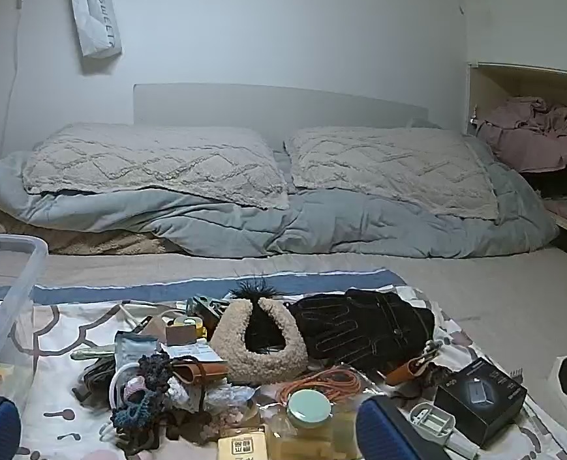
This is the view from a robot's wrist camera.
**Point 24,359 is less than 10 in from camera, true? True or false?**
False.

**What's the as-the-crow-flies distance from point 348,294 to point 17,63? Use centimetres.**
128.1

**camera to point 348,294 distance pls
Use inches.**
23.4

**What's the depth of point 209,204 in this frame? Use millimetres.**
957

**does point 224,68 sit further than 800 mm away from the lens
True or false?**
True.

